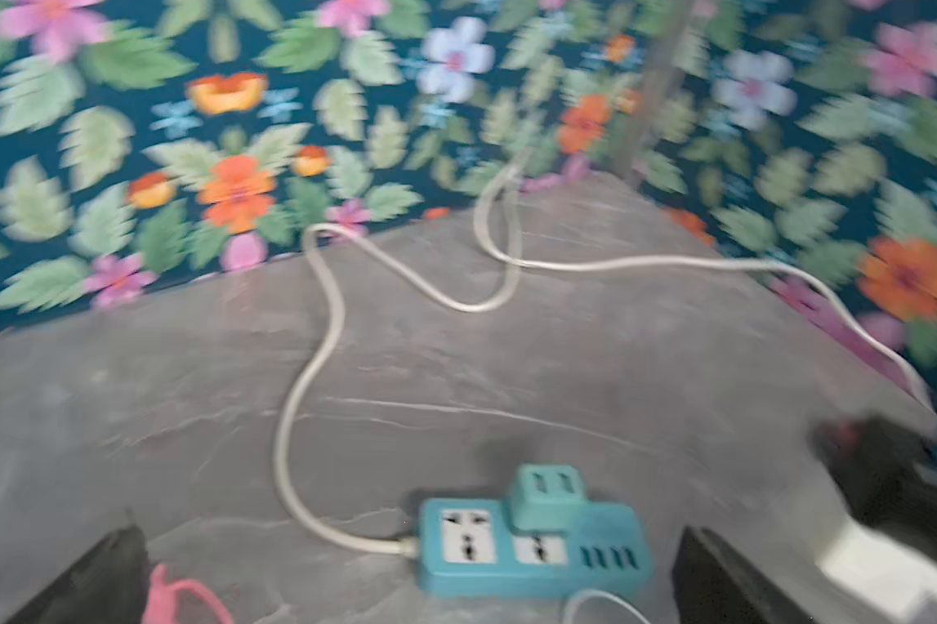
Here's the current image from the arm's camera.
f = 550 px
Relative to the camera, the teal cube adapter at column 549, row 487 sits at a depth of 36.4 cm.
Side to side, the width of the teal cube adapter at column 549, row 487 is about 5.1 cm.
